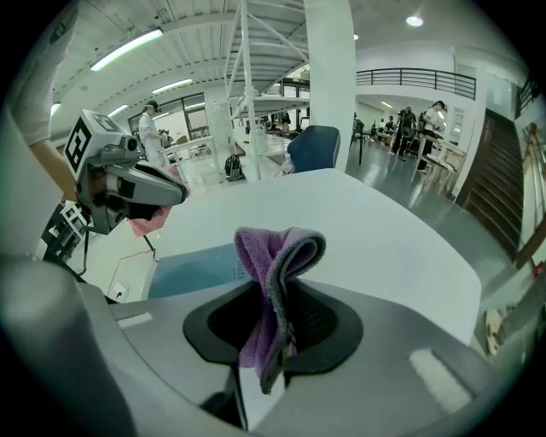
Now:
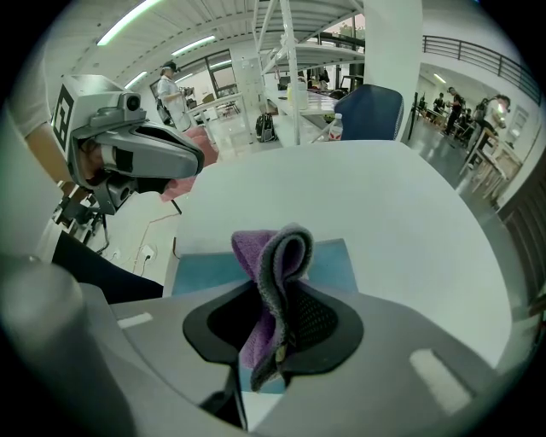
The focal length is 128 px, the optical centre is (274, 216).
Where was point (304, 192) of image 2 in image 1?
[246, 213]
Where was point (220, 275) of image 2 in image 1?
[185, 267]
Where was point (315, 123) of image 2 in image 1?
[277, 162]
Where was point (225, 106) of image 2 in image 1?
[197, 147]
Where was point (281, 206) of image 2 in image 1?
[229, 222]
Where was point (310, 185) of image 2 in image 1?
[251, 208]
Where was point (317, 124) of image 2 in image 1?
[279, 162]
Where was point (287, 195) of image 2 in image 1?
[234, 215]
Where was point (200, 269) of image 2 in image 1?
[172, 266]
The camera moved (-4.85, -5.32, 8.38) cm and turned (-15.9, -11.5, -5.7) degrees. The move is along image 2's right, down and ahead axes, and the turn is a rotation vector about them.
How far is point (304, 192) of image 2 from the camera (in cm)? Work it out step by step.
Same point in image 1: (246, 213)
Lens distortion: small
Without the rotation = (246, 213) rotated by (15.9, 11.5, 5.7) degrees = (274, 175)
Parallax in x = 274 − 304 = -30 px
Pixels from centre = 274 − 274 = 0 px
Depth = (focal length × move right − pixels from centre × move ahead) / parallax = (128 × (-4.85) − 0 × 8.38) / (-30) = (-620.8 − 0) / (-30) = -620.8 / (-30) = 20.7 cm
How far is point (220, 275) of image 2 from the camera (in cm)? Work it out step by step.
Same point in image 1: (185, 267)
Lens distortion: too large to triangulate
Depth ≈ 13.5 cm
